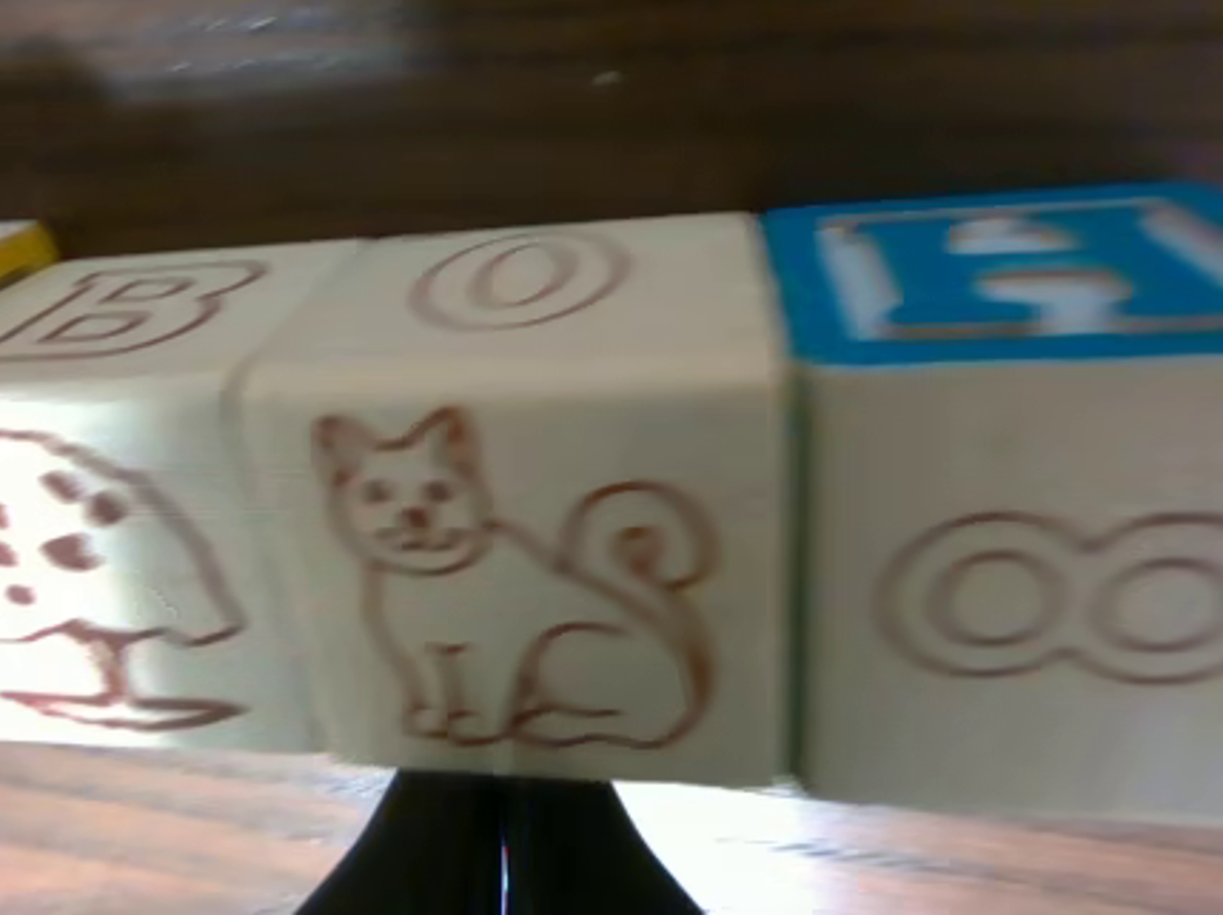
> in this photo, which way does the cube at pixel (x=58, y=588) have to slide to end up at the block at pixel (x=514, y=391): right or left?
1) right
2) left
1) right
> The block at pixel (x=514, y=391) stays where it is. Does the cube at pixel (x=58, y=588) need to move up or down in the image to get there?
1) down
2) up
2) up
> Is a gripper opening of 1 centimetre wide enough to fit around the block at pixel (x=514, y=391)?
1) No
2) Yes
1) No
